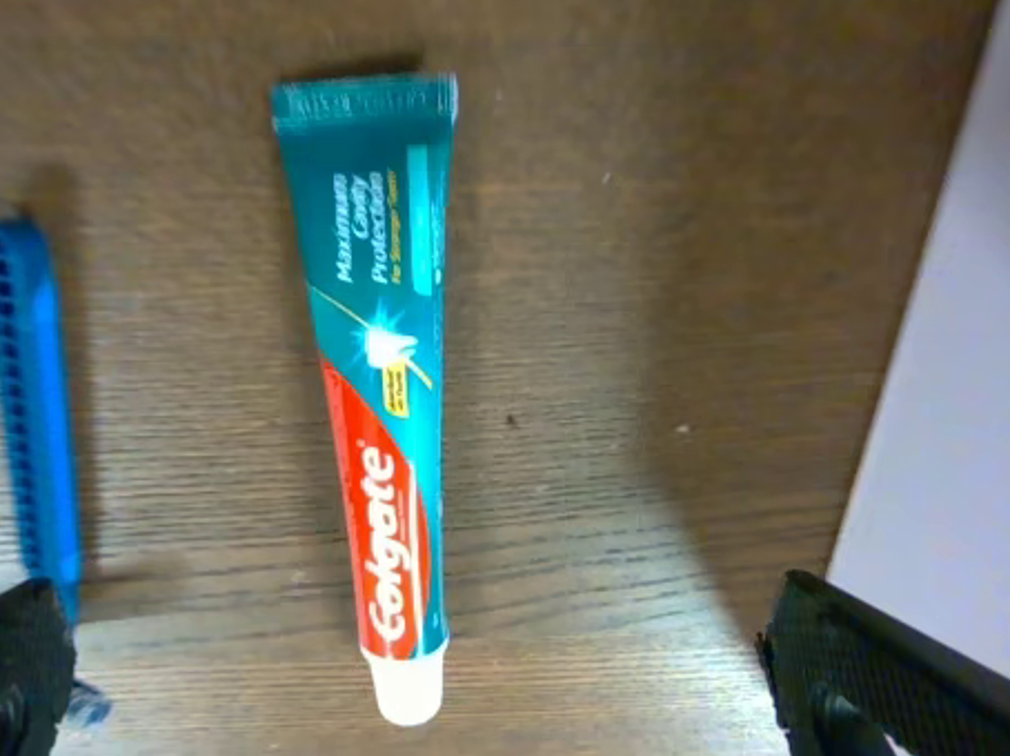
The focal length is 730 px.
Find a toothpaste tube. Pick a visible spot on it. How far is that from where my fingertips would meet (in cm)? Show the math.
Where the fingertips would meet: at (417, 615), depth ≈ 9.5 cm
Toothpaste tube: at (365, 127), depth ≈ 13.3 cm
Ahead = object depth − fingertip depth = 13.3 − 9.5 = 3.8 cm
Right of the fingertips ≈ -1.0 cm
Down from the fingertips ≈ -7.7 cm
Distance = √(ahead² + right² + down²) = √(3.8² + (-1.0)² + (-7.7)²) = 8.6 cm
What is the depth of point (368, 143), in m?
0.133
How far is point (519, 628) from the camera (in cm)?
19.0
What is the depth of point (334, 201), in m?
0.136
